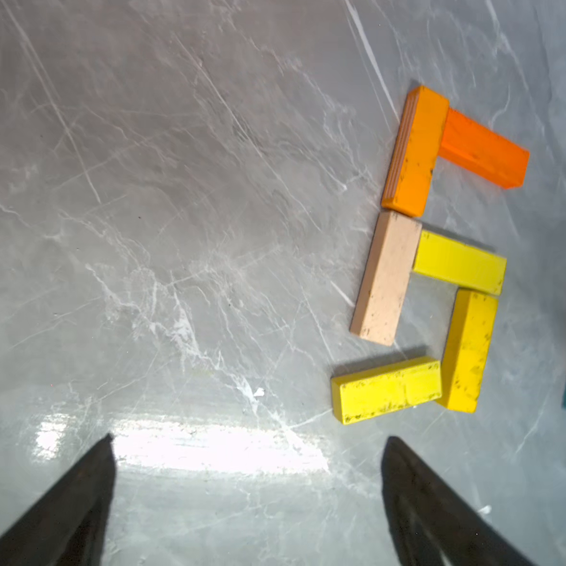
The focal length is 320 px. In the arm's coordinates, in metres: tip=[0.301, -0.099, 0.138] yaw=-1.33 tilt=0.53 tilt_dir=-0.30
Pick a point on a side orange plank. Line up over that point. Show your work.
Side orange plank: at (480, 150)
Where the gripper would land: (197, 351)
Offset right in the picture ≈ 0.221 m
Offset up in the picture ≈ 0.136 m
Picture right, in the arm's axes = (cos(yaw), sin(yaw)) = (cos(-1.33), sin(-1.33)) = (0.238, -0.971)
Picture up, in the arm's axes = (-sin(yaw), cos(yaw)) = (0.971, 0.238)
Move = offset right × picture right + offset up × picture up = 0.221 × (0.238, -0.971) + 0.136 × (0.971, 0.238) = (0.185, -0.182) m
Goal = tip + move = (0.301, -0.099) + (0.185, -0.182) = (0.486, -0.281) m
Length of the move = √(0.185² + (-0.182)²) = 0.260 m
Lined up before moving (within 0.02 m)? 0.260 ≥ 0.02, so no
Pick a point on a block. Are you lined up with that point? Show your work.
Block: at (381, 391)
Where the gripper would land: (197, 351)
Offset right in the picture ≈ 0.133 m
Offset up in the picture ≈ -0.035 m
Picture right, in the arm's axes = (cos(yaw), sin(yaw)) = (cos(-1.33), sin(-1.33)) = (0.238, -0.971)
Picture up, in the arm's axes = (-sin(yaw), cos(yaw)) = (0.971, 0.238)
Move = offset right × picture right + offset up × picture up = 0.133 × (0.238, -0.971) + (-0.035) × (0.971, 0.238) = (-0.002, -0.137) m
Goal = tip + move = (0.301, -0.099) + (-0.002, -0.137) = (0.299, -0.236) m
Length of the move = √((-0.002)² + (-0.137)²) = 0.137 m
Lined up (within 0.02 m)? 0.137 ≥ 0.02, so no
